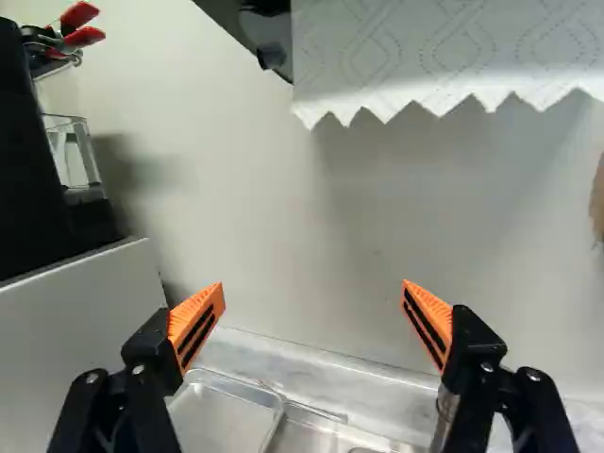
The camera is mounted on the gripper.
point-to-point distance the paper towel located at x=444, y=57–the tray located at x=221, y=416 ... 0.560 m
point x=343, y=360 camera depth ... 0.401 m
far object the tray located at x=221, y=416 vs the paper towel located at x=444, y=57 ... The tray
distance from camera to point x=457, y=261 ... 0.299 m
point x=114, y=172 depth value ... 0.461 m
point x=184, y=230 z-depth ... 0.446 m
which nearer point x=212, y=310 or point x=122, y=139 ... Point x=212, y=310
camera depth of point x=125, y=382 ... 0.099 m
